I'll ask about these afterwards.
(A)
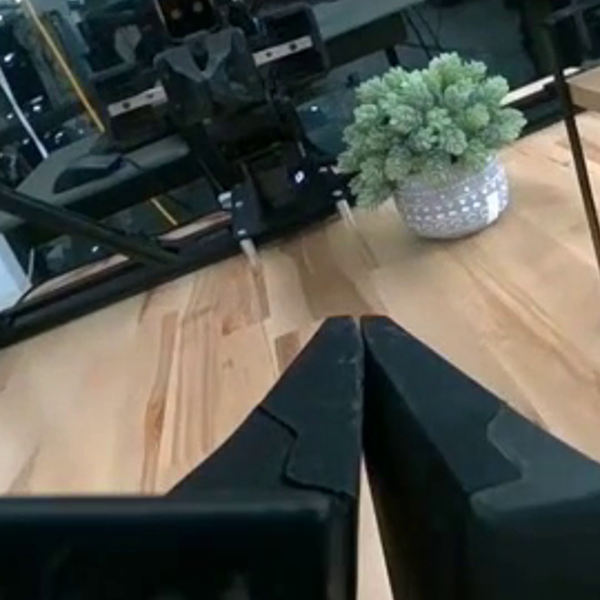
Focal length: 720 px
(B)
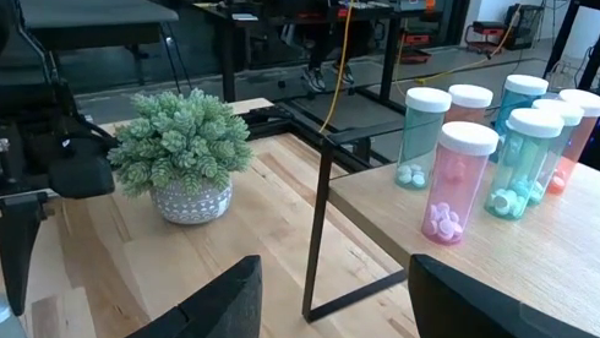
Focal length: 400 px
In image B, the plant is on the left.
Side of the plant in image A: right.
